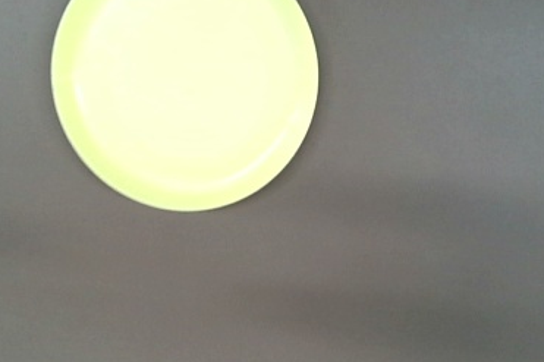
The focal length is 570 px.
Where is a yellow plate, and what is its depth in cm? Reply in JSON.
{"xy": [186, 66], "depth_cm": 40.2}
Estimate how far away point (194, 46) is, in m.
0.398
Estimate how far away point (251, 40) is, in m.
0.394
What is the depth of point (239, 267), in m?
0.450
